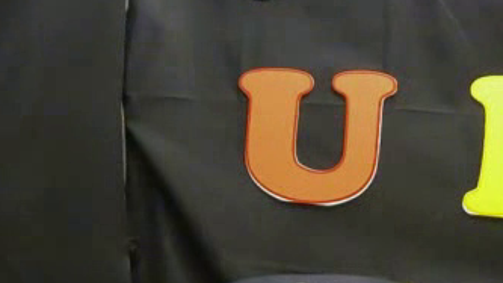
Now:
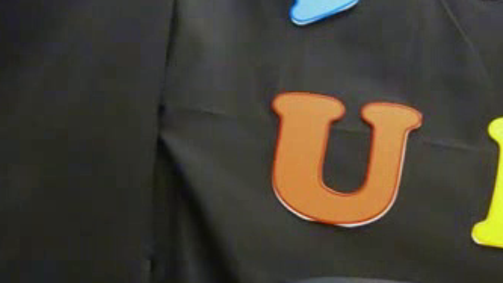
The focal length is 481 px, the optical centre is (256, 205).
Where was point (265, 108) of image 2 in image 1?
[231, 88]
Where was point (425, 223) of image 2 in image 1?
[411, 195]
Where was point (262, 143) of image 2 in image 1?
[231, 124]
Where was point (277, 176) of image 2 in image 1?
[250, 158]
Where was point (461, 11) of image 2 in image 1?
out of view
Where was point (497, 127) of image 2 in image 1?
[480, 88]
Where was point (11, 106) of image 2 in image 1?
out of view
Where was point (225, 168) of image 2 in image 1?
[196, 154]
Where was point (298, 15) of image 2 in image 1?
out of view
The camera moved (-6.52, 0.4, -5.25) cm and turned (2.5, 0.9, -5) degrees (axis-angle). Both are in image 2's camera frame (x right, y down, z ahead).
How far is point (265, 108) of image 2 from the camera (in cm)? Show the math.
Match in image 1: (231, 88)
Lens distortion: too large to triangulate
Depth ≈ 105.6 cm
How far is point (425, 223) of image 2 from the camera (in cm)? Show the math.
Match in image 1: (411, 195)
Lens distortion: too large to triangulate
Depth ≈ 92.7 cm
